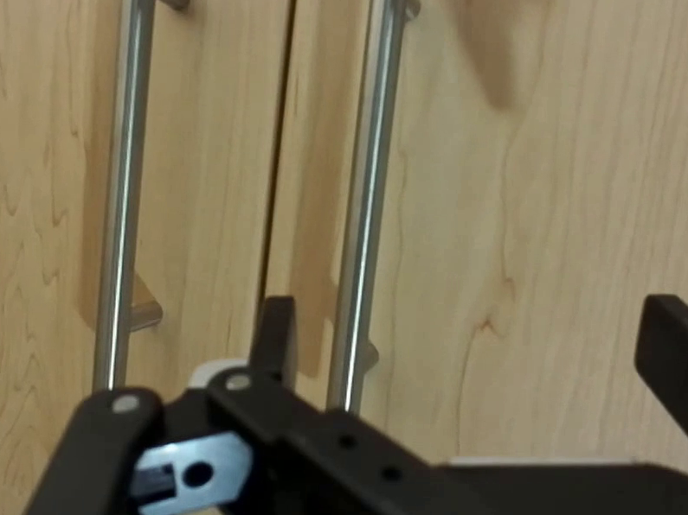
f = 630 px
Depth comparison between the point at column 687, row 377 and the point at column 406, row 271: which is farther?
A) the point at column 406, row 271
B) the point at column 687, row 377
A) the point at column 406, row 271
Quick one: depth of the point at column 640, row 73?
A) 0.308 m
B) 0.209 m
B) 0.209 m
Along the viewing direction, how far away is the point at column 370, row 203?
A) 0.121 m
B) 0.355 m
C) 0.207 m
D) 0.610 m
C) 0.207 m
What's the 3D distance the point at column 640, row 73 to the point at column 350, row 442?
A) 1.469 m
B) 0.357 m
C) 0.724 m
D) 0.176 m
D) 0.176 m
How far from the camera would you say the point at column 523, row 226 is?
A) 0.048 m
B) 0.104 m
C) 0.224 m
C) 0.224 m
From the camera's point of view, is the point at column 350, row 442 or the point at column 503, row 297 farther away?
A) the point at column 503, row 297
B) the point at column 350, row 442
A) the point at column 503, row 297
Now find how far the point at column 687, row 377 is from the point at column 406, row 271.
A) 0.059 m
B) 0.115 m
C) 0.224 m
B) 0.115 m
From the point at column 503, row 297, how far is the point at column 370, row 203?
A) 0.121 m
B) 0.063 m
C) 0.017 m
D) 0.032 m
B) 0.063 m
